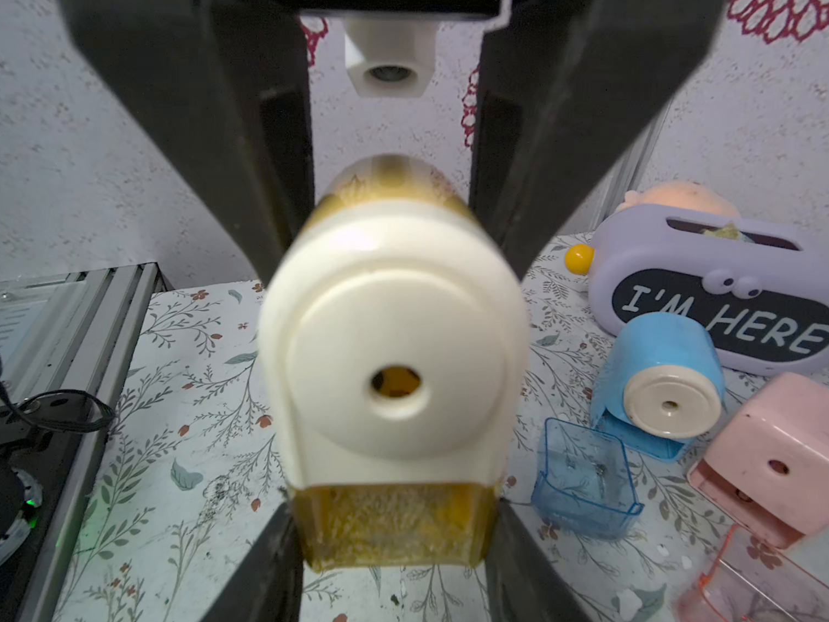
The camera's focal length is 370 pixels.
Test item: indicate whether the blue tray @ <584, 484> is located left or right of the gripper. right
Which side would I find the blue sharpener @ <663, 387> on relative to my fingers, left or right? right
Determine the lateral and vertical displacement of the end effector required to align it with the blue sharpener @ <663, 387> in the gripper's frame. 16.1 centimetres to the right; 4.6 centimetres down
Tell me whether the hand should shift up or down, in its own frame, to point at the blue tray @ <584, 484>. down
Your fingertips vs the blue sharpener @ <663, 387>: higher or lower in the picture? lower
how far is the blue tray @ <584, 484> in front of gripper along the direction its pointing 11.3 centimetres
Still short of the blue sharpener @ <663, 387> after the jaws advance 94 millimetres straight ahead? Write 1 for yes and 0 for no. 1
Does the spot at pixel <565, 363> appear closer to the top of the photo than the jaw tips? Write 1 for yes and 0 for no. 1
